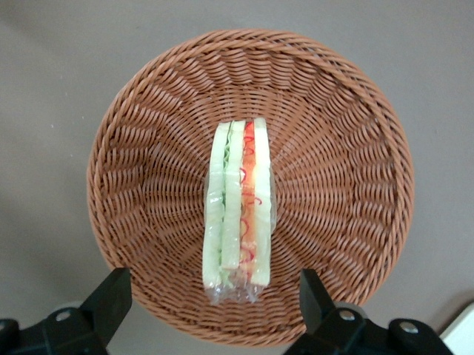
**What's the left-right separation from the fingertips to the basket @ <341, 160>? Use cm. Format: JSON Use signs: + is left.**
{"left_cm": -11.6}

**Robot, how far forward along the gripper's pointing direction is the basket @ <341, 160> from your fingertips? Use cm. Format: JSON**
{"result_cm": 13.5}

